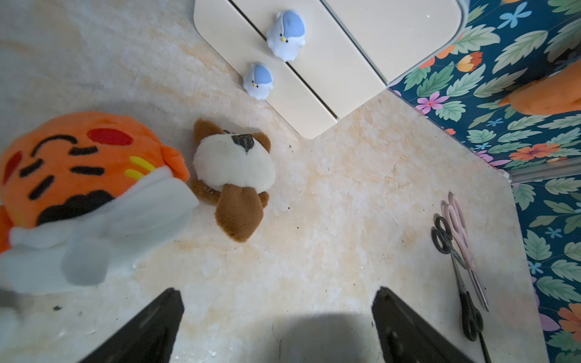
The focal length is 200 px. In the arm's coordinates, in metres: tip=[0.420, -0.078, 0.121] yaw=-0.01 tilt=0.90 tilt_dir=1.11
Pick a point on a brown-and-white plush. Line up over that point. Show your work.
Brown-and-white plush: pixel (233, 161)
Spot straight below the gripper: (225, 276)
Offset right in the picture ≈ -0.012 m (as if seen from straight overhead; perspective puts the point's pixel right of the landing spot)
Offset up in the picture ≈ 0.086 m
Picture right, in the arm's axes = (cos(yaw), sin(yaw)) = (cos(-0.01), sin(-0.01)) = (1.000, -0.010)
Picture up, in the arm's axes = (-sin(yaw), cos(yaw)) = (0.010, 1.000)
Move = offset right · picture right + offset up · picture up = -0.012 · (1.000, -0.010) + 0.086 · (0.010, 1.000) = (-0.011, 0.086) m
Target = tip + move = (0.420, -0.078) + (-0.011, 0.086) = (0.409, 0.008) m
Distance to move = √((-0.011)² + 0.086²) = 0.087 m
Already lined up (within 0.02 m)? 0.087 ≥ 0.02, so no
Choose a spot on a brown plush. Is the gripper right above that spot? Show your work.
Brown plush: pixel (239, 203)
Spot straight below the gripper: (225, 276)
Offset right in the picture ≈ -0.004 m
Offset up in the picture ≈ 0.055 m
Picture right, in the arm's axes = (cos(yaw), sin(yaw)) = (cos(-0.01), sin(-0.01)) = (1.000, -0.010)
Picture up, in the arm's axes = (-sin(yaw), cos(yaw)) = (0.010, 1.000)
Move = offset right · picture right + offset up · picture up = -0.004 · (1.000, -0.010) + 0.055 · (0.010, 1.000) = (-0.003, 0.055) m
Target = tip + move = (0.420, -0.078) + (-0.003, 0.055) = (0.417, -0.023) m
Distance to move = √((-0.003)² + 0.055²) = 0.055 m
Lined up (within 0.02 m)? 0.055 ≥ 0.02, so no
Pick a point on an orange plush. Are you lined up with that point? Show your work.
Orange plush: pixel (89, 171)
Spot straight below the gripper: (225, 276)
Offset right in the picture ≈ -0.091 m
Offset up in the picture ≈ 0.057 m
Picture right, in the arm's axes = (cos(yaw), sin(yaw)) = (cos(-0.01), sin(-0.01)) = (1.000, -0.010)
Picture up, in the arm's axes = (-sin(yaw), cos(yaw)) = (0.010, 1.000)
Move = offset right · picture right + offset up · picture up = -0.091 · (1.000, -0.010) + 0.057 · (0.010, 1.000) = (-0.090, 0.058) m
Target = tip + move = (0.420, -0.078) + (-0.090, 0.058) = (0.330, -0.020) m
Distance to move = √((-0.090)² + 0.058²) = 0.107 m
Lined up (within 0.02 m)? 0.107 ≥ 0.02, so no
